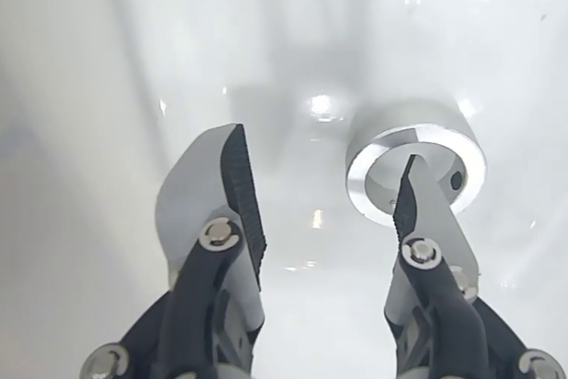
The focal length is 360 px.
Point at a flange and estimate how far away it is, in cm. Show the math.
Position in the image: (430, 130)
Endpoints: (346, 174), (478, 146)
Size in pixels = sqrt((478 - 346)**2 + (174 - 146)**2) = 135 px
Physical size ~ 4.5 cm
Distance from the camera = focal length * physical size / size in pixels = 360 * 4.5 / 135 = 12.0 cm
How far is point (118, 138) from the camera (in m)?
0.144
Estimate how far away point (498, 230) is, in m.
0.167
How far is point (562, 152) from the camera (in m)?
0.138
